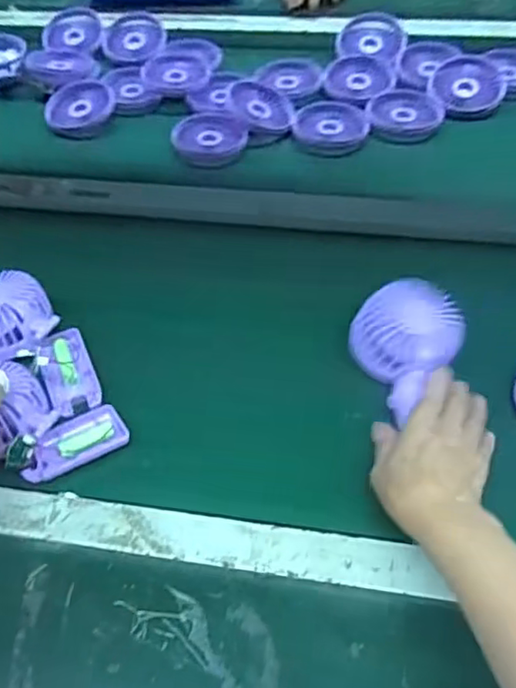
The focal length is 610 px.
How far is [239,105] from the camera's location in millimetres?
861

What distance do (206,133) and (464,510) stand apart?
0.588 meters

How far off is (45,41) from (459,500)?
924mm

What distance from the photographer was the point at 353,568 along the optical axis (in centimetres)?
44.4

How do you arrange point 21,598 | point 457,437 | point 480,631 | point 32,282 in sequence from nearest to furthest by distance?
1. point 480,631
2. point 21,598
3. point 457,437
4. point 32,282

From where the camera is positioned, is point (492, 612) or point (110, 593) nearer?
point (492, 612)

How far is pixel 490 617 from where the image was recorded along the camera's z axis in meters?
0.353

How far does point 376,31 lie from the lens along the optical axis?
101.2 cm

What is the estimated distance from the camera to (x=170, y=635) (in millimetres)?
399

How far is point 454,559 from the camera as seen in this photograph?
387 millimetres

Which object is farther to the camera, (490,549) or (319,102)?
(319,102)

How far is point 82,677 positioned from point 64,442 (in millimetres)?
195

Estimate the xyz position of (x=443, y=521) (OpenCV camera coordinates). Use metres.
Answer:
(0.120, 0.121, 0.410)

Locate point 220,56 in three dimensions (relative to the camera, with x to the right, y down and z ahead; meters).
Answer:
(-0.065, -0.384, 0.971)

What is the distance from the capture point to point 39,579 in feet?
1.372

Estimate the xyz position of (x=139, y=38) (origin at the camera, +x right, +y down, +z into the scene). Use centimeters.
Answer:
(-18.4, -42.7, 99.9)

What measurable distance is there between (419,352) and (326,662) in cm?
26.9

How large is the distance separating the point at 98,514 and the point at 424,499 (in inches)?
9.56

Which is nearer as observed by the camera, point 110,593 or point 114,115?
point 110,593

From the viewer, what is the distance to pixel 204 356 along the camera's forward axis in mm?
907

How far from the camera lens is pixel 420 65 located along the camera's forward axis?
0.959m

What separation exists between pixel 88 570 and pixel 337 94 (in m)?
0.720

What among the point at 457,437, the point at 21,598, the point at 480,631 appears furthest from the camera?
the point at 457,437
